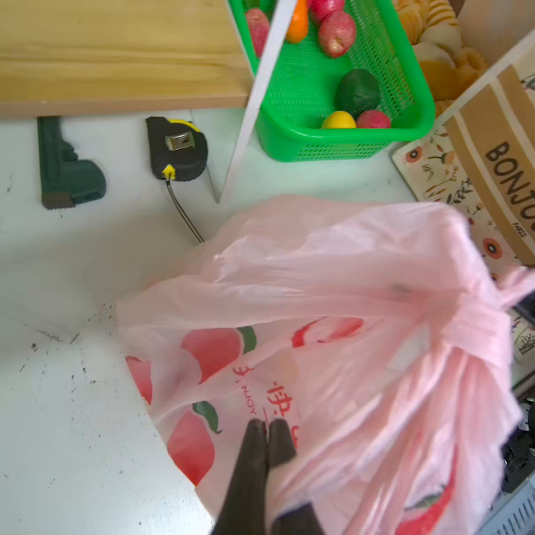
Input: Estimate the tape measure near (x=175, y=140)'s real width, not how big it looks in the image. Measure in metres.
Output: about 0.067 m
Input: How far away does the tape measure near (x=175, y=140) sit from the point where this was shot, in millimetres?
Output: about 355 mm
